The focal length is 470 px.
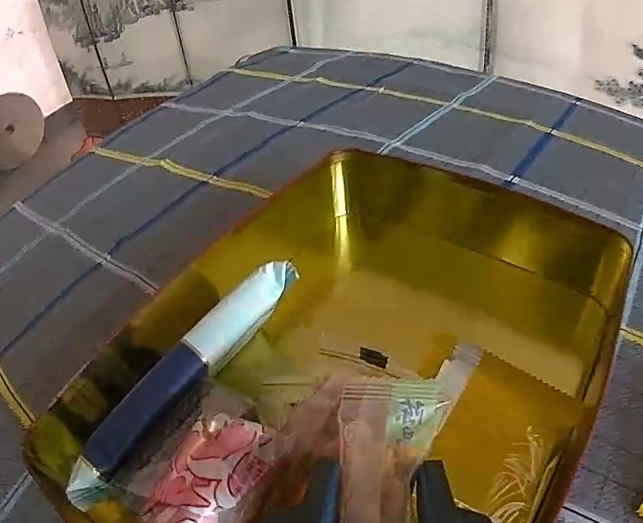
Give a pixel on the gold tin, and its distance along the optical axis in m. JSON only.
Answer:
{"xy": [537, 248], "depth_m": 0.230}

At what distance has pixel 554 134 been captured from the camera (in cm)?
38.3

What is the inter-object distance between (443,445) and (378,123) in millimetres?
326

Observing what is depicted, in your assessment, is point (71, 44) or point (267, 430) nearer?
point (267, 430)

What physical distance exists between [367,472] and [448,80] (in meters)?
0.491

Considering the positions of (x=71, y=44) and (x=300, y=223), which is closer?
(x=300, y=223)

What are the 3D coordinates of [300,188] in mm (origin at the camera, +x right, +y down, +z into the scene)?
(-12, -41, 257)

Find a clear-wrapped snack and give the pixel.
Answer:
(385, 469)

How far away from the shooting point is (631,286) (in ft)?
0.761

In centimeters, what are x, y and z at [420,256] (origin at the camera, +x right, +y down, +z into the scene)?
(5.6, -0.3, 26.3)

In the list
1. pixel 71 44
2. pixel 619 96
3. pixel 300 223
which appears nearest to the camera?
pixel 300 223

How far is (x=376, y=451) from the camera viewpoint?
0.367ft

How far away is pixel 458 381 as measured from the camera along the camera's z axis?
16.9 cm

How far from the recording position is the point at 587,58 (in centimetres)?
78.4

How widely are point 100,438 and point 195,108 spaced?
44.4 cm

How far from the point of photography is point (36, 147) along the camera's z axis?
2396 millimetres

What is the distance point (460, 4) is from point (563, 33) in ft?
0.758

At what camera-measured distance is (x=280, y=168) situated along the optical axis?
0.368 m

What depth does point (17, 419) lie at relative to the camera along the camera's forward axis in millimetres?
214
